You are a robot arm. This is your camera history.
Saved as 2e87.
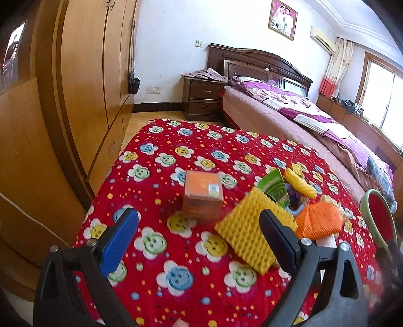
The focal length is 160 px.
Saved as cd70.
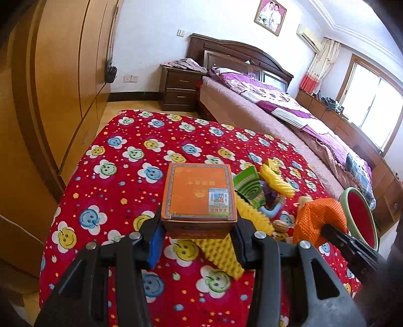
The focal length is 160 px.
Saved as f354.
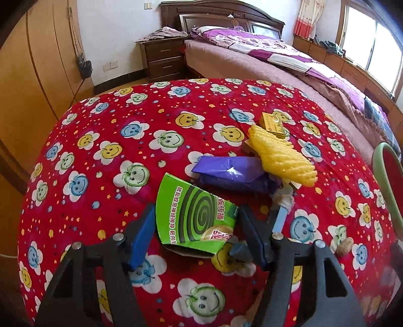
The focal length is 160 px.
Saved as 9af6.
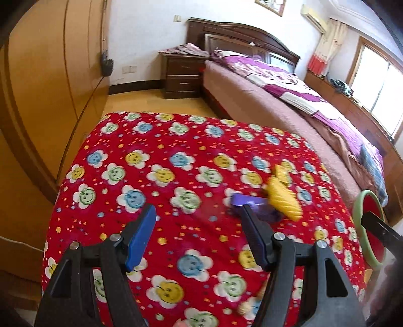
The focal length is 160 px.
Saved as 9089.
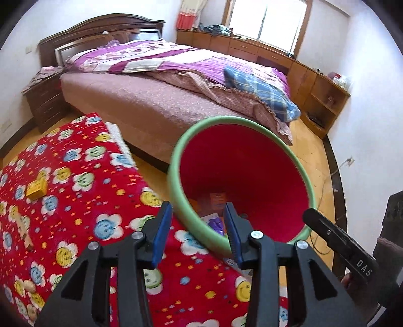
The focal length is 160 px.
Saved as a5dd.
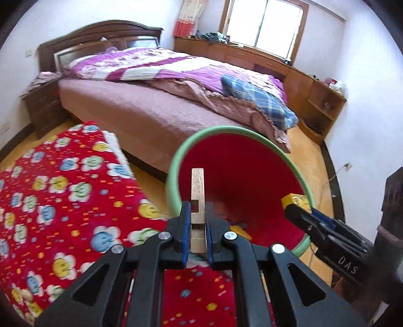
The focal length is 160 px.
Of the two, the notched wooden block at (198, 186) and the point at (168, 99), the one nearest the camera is the notched wooden block at (198, 186).
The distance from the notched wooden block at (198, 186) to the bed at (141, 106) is 61.2 cm.
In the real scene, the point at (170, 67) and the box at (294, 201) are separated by 125.7 cm, point to point.
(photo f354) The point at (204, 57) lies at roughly 105.4 cm from the camera.
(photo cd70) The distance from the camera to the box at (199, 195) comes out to 9.1 cm.
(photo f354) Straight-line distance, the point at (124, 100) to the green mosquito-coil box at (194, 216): 23.4 cm.
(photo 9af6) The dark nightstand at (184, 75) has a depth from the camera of 142.6 cm.
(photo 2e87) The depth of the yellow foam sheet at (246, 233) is 16.2 cm.
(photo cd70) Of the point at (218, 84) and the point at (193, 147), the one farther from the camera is the point at (218, 84).
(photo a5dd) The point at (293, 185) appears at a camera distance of 25.8 cm.
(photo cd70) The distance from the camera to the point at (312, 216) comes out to 15.3 cm.
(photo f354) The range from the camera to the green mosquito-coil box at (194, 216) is 10.3 cm.
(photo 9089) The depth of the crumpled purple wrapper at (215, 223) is 35.8 cm.
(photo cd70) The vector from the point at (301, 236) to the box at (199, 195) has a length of 15.1 cm.
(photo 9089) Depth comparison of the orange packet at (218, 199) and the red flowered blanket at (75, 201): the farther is the orange packet.
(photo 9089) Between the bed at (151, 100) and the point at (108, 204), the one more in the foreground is the point at (108, 204).
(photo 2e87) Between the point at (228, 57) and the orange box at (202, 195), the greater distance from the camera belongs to the point at (228, 57).
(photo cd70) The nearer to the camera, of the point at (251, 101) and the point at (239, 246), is the point at (239, 246).
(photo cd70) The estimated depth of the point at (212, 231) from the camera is 9.5 cm.
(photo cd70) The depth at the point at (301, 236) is 14.4 cm.
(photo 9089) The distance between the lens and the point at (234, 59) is 140.7 cm.
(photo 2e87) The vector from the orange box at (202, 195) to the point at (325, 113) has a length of 271.4 cm.
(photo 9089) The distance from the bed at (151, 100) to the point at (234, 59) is 137.1 cm.
